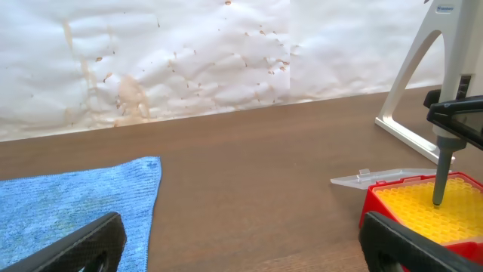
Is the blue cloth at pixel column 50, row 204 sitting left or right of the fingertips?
Left!

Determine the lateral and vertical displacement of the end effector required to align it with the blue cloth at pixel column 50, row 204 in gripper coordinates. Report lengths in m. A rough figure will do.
Move 0.29 m to the left and 0.17 m down.

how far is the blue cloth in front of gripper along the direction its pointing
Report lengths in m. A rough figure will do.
The blue cloth: 0.19 m.

